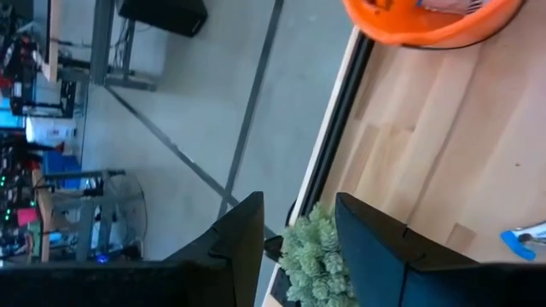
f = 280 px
Looking at the gripper, is the orange basket at pixel (403, 20) off to its left or its right? Tell me briefly.
right
Let me know the depth of the orange basket at pixel (403, 20). Tell me briefly.
About 0.328 m from the camera.
Please tell me how far I should go up or down in the end effector's frame to center on the orange basket at pixel (403, 20). Answer in a sentence.
Shift 0.096 m up to line up.
